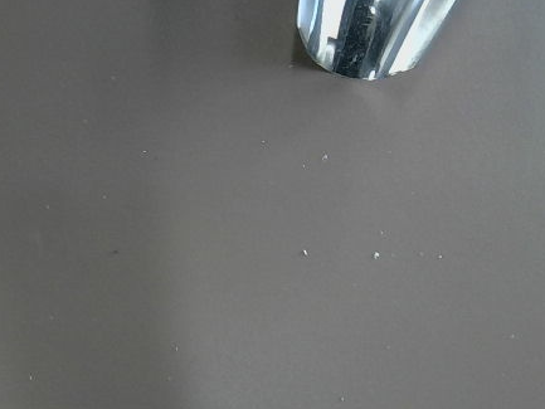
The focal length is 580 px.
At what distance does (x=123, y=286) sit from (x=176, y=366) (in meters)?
0.055

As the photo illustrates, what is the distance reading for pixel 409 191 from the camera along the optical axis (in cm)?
33.2

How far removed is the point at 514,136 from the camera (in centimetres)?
33.4

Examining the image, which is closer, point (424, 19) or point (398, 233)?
point (424, 19)

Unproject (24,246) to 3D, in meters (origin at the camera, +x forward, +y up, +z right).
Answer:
(0.318, -0.023, -0.137)

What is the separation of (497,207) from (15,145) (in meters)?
0.272

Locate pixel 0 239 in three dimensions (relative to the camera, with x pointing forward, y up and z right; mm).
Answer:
(317, -19, -150)

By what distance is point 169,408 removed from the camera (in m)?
0.331

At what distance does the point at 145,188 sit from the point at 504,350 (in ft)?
0.739

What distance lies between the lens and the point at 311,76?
323mm

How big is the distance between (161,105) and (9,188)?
0.313 ft

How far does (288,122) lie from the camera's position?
0.324 m

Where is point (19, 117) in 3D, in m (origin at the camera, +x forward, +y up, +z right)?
(0.313, 0.048, -0.138)

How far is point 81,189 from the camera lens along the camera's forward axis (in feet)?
1.044

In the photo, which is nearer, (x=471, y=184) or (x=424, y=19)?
(x=424, y=19)

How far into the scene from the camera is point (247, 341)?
0.331m

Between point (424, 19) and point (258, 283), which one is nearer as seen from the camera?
point (424, 19)

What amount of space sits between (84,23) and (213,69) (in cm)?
7.4

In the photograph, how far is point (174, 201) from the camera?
32.2 cm

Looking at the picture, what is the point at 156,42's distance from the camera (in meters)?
0.315

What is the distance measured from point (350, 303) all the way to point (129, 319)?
4.93 inches
